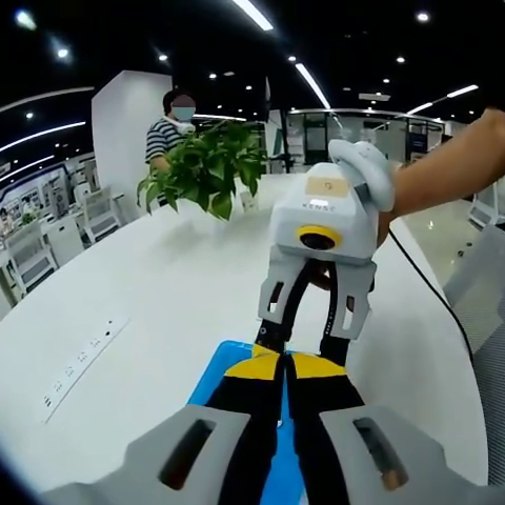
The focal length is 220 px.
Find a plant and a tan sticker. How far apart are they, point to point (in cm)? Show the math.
Plant: at (223, 153), depth ≈ 51.0 cm
Tan sticker: at (322, 186), depth ≈ 12.6 cm
Difference across the image ≈ 27.7 cm
Depth difference = 51.0 - 12.6 = 38.4 cm
Distance = sqrt(difference across the image^2 + depth difference^2) = sqrt(27.7^2 + 38.4^2) = 47.3 cm
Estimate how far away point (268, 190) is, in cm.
115.9
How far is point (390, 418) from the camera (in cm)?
4.7
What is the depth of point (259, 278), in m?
0.441
